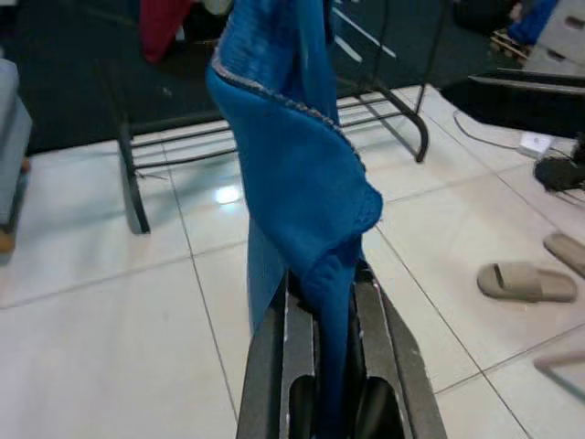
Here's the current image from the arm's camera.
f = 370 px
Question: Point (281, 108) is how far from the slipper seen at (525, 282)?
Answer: 104.1 cm

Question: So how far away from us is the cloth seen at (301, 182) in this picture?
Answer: 7.5 cm

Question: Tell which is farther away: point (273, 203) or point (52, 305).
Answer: point (52, 305)

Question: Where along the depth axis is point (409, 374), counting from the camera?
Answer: 6.5 cm

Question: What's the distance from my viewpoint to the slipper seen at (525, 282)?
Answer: 92.1 cm

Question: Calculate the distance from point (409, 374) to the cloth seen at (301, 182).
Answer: 4.1 cm

